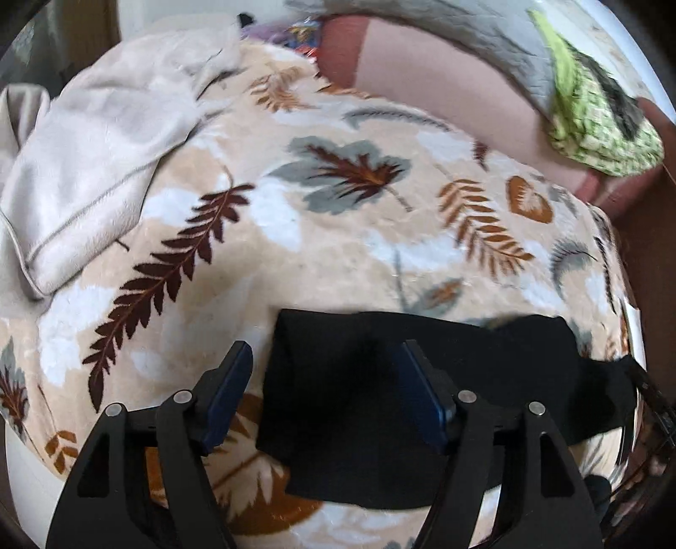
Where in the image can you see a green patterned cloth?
(592,123)

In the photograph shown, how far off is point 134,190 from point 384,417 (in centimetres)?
24.0

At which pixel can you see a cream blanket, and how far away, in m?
(338, 237), 0.218 m

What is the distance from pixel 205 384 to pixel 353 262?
0.509ft

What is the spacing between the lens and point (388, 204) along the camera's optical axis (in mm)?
253

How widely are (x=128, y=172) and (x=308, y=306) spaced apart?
18.1cm

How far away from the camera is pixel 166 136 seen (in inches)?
6.84

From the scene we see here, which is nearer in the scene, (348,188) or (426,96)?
(348,188)

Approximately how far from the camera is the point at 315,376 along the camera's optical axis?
0.464 feet

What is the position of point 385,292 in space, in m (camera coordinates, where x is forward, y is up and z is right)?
(0.205, -0.013, 0.049)

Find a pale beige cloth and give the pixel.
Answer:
(97, 169)

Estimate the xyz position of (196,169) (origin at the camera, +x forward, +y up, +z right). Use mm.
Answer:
(214, 103, -124)

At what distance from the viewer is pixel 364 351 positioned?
148 millimetres

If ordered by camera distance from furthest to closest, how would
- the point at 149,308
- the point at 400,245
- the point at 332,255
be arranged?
the point at 400,245
the point at 332,255
the point at 149,308

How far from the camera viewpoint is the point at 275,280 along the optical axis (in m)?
0.183

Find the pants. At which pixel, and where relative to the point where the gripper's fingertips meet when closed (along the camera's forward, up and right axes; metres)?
[380, 406], offset (0.002, -0.039, 0.032)

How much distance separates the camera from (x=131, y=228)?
0.566 feet

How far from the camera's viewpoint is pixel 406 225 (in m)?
0.243

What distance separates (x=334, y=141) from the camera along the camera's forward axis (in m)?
0.282

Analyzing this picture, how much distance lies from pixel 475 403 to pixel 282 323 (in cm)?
11.8

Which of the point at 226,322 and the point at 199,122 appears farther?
the point at 199,122

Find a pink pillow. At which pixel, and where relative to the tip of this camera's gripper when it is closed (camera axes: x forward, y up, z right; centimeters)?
(444,97), offset (25.9, 39.2, 24.0)
